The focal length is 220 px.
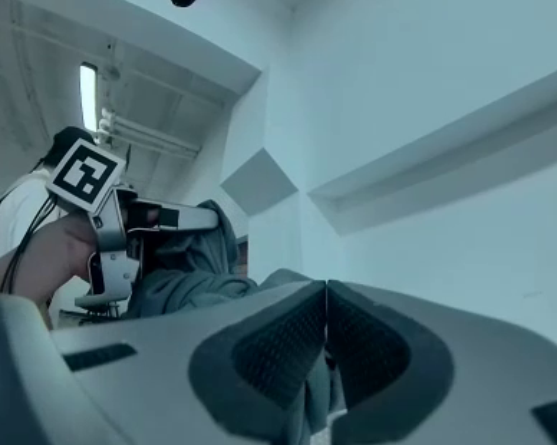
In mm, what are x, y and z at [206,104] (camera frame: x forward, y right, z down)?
(2308, -894, -1321)

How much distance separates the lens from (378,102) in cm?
52.7

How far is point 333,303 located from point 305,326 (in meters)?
0.017

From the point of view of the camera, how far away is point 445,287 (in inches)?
18.44

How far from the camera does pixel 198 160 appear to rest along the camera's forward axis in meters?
2.642

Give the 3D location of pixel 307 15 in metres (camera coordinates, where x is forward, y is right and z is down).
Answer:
(1.006, 0.119, -1.308)

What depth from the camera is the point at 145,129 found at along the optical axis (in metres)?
2.475

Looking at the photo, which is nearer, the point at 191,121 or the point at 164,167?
the point at 191,121

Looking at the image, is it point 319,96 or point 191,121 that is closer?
point 319,96

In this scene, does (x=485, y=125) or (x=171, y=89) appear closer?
(x=485, y=125)

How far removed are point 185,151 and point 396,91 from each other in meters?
2.885

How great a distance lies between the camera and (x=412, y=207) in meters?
0.567

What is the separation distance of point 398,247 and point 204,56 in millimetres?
1132

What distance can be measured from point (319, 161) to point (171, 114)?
2579mm

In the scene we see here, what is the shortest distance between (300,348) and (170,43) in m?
1.184

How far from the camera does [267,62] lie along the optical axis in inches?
37.12

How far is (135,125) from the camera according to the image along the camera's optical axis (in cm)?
240.8

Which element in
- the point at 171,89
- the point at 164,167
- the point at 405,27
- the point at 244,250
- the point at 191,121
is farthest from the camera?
the point at 164,167

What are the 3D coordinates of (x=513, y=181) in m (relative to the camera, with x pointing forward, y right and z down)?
(0.329, 0.552, -0.072)

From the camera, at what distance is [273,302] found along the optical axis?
0.094m

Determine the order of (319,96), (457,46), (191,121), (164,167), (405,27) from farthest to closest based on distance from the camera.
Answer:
(164,167), (191,121), (319,96), (405,27), (457,46)

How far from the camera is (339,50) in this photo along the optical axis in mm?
702

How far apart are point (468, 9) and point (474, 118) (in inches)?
14.02
